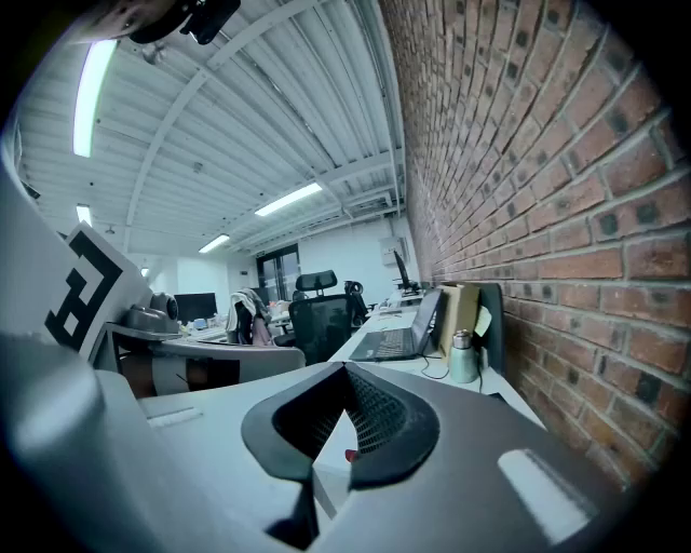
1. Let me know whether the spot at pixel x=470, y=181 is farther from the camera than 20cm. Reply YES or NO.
YES.
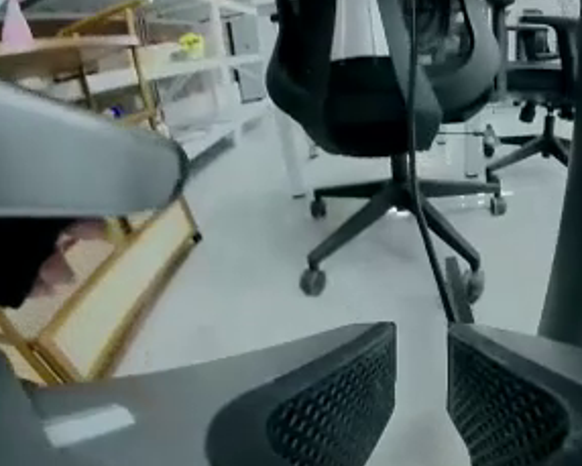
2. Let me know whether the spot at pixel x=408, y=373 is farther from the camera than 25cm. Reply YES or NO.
YES.
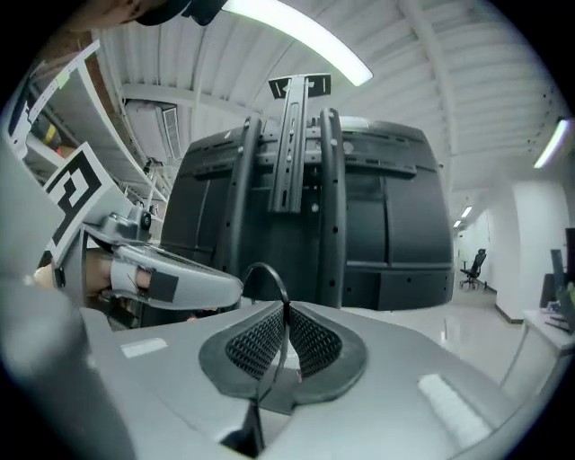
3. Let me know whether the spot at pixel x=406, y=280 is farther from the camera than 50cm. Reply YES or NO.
NO.
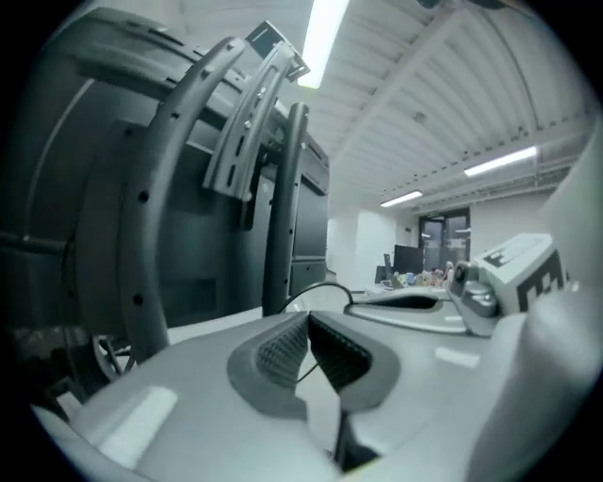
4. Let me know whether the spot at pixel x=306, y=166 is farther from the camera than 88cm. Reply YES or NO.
NO.
